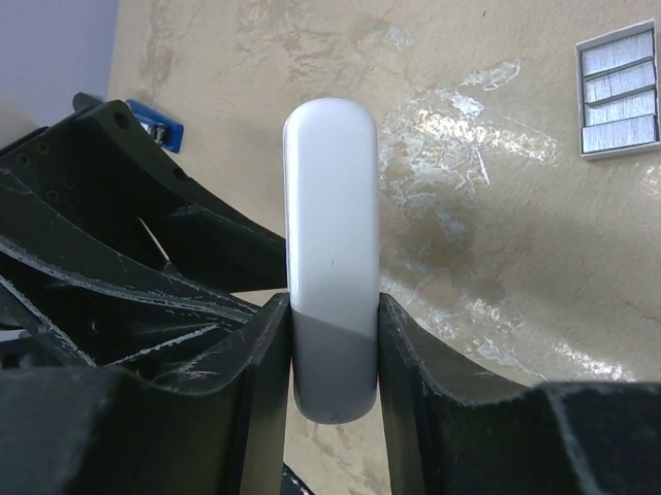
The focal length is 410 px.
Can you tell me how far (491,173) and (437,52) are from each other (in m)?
0.09

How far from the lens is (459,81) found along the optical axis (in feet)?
0.78

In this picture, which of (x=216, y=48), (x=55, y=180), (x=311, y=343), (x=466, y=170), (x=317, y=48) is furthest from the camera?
(x=216, y=48)

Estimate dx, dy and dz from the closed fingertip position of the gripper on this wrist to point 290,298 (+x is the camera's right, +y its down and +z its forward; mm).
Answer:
(-14, -4, -23)

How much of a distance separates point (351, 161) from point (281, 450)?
8.5 cm

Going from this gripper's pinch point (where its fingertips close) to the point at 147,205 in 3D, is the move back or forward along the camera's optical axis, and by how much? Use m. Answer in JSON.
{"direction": "forward", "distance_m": 0.029}

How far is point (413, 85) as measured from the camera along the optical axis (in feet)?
0.85

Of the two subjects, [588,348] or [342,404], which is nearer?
[342,404]

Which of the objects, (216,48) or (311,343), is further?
(216,48)

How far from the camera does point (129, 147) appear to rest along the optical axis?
16.9cm

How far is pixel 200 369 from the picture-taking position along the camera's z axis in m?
0.08

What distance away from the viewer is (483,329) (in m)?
0.23

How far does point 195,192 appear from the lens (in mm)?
183

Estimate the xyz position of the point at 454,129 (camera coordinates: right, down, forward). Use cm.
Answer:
(6.9, -7.4, 24.1)

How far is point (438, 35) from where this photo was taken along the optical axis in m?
0.25

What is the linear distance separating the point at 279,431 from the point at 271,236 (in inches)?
3.76

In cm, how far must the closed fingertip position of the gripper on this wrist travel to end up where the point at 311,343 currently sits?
2.8

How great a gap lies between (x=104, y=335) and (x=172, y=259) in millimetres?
49

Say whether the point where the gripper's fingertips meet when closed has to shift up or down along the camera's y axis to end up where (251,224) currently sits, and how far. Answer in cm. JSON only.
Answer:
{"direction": "up", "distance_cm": 3.1}

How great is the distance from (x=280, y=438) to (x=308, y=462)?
247 millimetres

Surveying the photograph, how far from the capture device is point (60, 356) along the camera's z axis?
0.521 feet

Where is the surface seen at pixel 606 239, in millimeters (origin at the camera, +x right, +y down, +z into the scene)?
(128, -7, 192)

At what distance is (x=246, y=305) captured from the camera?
158mm

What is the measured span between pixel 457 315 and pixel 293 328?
14.5 centimetres

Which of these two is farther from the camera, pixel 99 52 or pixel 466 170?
pixel 99 52

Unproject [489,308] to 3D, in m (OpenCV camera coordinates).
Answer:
(0.085, 0.031, 0.230)

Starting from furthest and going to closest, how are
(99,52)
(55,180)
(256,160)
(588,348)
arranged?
(99,52) → (256,160) → (588,348) → (55,180)
